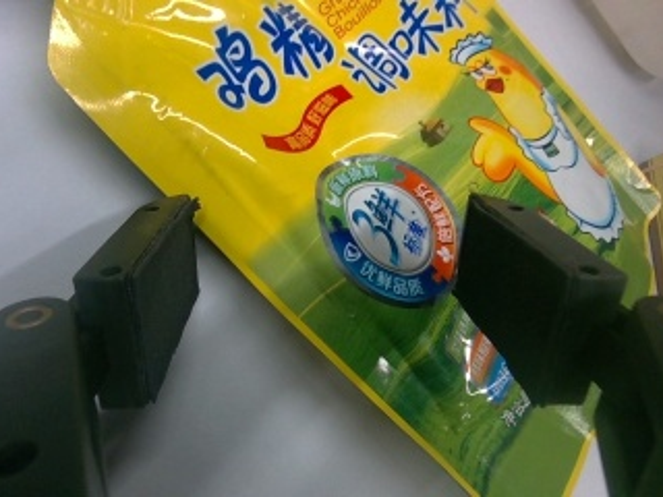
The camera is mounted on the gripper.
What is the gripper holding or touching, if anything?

It doesn't appear to be holding anything.

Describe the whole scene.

A shiny yellow and green packet with Chinese writing and a cartoon chicken in an apron lies at an angle on a pale surface. Two dark gripper fingers reach in from the left and right sides of the view. Parts of other objects show at the right edge.

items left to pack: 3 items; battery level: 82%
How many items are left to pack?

3 items

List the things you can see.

A food packet, two dark gripper fingers, a pale surface and parts of other objects at the right edge.

depth of the surface at (25, 247)
Tell me briefly.

Around 0.088 metres.

What depth would a depth sensor at the camera report for the pouch located at (349, 195)? Tell me briefly.

The camera is 0.111 metres from the pouch located at (349, 195).

